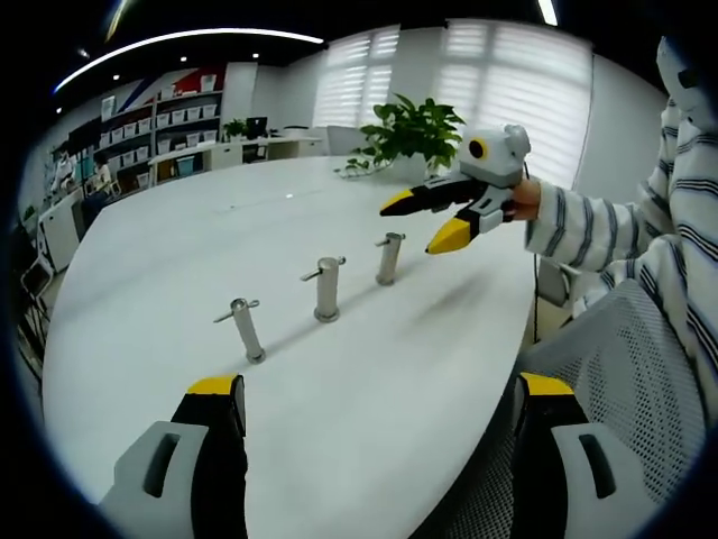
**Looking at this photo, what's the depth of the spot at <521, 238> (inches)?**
23.0

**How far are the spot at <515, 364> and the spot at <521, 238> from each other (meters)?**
0.479

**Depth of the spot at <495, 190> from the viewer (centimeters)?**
24.1

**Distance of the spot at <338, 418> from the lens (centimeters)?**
15.8

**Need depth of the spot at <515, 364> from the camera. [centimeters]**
23.5

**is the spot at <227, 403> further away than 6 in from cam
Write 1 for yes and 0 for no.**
0

